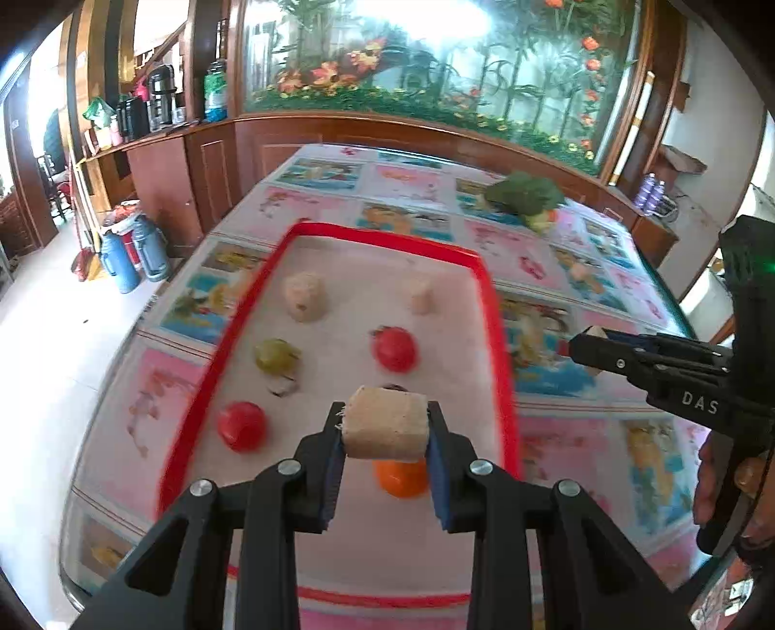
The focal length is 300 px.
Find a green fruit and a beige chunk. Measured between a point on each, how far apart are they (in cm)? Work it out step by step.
Green fruit: at (278, 357), depth ≈ 19.0 cm
Beige chunk: at (383, 423), depth ≈ 10.0 cm
Offset in the image plane ≈ 7.2 cm
Depth offset = 19.0 - 10.0 = 9.0 cm
Straight-line distance = √(offset in the image plane² + depth offset²) = √(7.2² + 9.0²) = 11.5 cm
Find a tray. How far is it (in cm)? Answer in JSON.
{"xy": [386, 552], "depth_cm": 13.7}
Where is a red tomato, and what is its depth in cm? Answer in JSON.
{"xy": [240, 420], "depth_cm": 15.1}
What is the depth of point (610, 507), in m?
0.157
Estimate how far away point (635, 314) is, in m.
0.328
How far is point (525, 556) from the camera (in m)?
0.044
